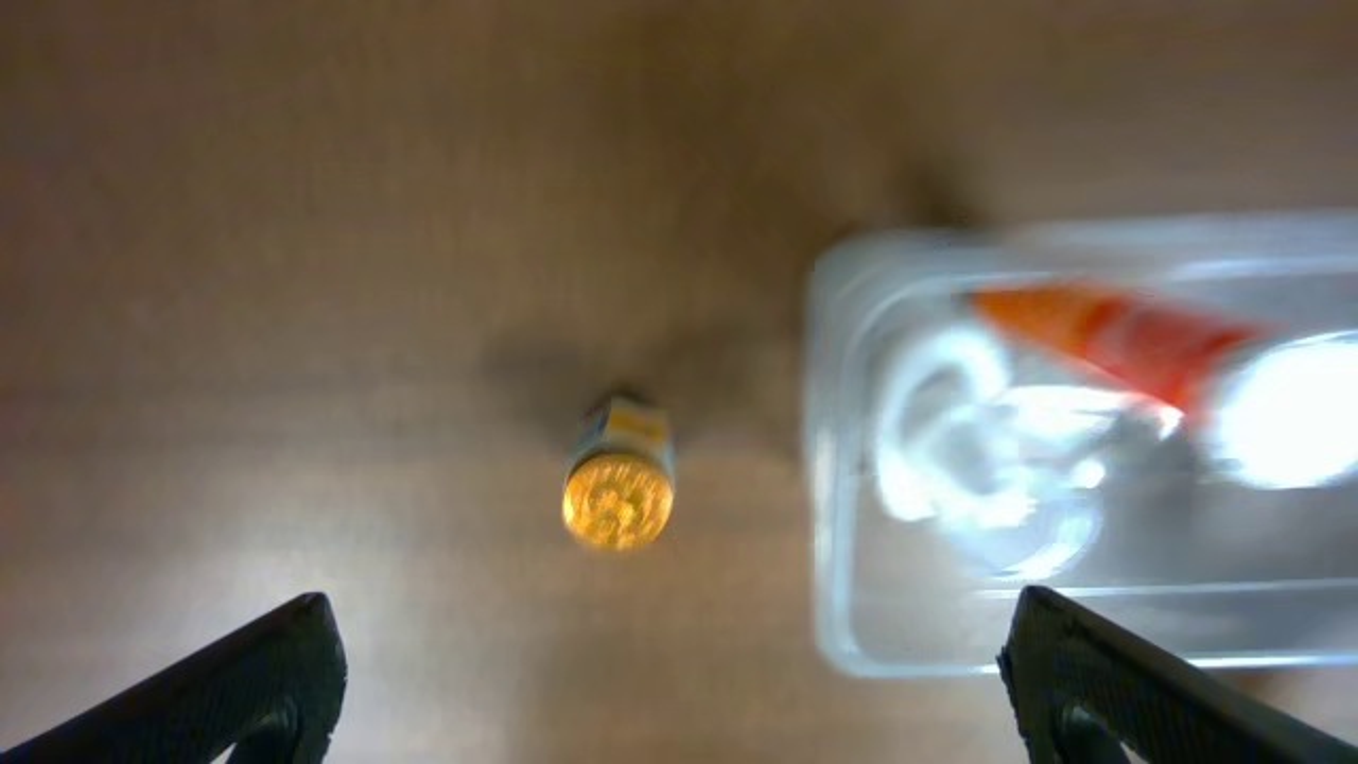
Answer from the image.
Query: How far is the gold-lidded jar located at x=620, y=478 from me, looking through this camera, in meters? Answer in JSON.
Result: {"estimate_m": 0.243}
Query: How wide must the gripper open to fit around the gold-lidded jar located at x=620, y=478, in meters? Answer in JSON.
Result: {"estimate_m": 0.038}
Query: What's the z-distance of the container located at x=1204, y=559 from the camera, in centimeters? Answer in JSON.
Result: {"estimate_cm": 31.8}
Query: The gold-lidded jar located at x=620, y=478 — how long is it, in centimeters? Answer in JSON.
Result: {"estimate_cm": 6.1}
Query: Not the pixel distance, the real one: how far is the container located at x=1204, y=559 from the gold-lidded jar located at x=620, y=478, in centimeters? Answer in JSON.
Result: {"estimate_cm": 28.0}
